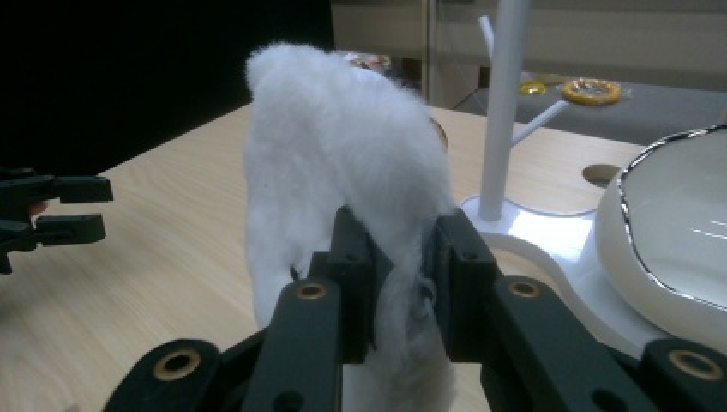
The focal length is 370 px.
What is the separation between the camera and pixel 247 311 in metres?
0.291

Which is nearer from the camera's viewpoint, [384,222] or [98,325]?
[384,222]

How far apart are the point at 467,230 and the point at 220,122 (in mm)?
598

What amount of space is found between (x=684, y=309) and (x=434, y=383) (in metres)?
0.173

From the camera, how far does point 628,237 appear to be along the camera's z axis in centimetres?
20.2

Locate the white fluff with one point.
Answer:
(343,162)

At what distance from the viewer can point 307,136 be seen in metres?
0.113

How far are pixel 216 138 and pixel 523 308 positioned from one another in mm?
567

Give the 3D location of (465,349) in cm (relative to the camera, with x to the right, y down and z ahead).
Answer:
(2.1, 3.0, 7.7)

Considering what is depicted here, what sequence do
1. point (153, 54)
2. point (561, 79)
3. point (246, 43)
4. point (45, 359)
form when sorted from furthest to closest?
1. point (561, 79)
2. point (246, 43)
3. point (153, 54)
4. point (45, 359)

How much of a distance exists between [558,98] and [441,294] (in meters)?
2.308

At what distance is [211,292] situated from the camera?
31.1 cm

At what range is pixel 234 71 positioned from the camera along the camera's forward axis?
43.50 inches

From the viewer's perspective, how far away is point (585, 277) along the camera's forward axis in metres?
0.263

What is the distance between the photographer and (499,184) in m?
0.306

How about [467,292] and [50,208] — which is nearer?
[467,292]

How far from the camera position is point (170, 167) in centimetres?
50.1

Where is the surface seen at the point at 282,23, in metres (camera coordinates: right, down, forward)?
(-0.262, -0.592, 1.205)
